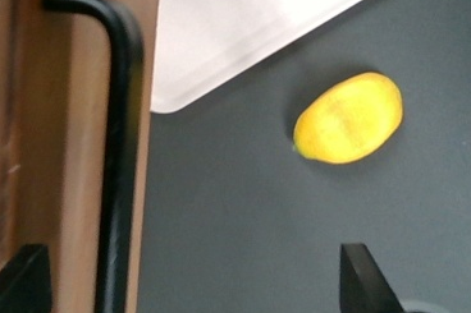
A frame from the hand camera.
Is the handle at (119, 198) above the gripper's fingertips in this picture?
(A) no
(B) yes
B
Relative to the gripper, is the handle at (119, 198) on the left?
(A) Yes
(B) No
A
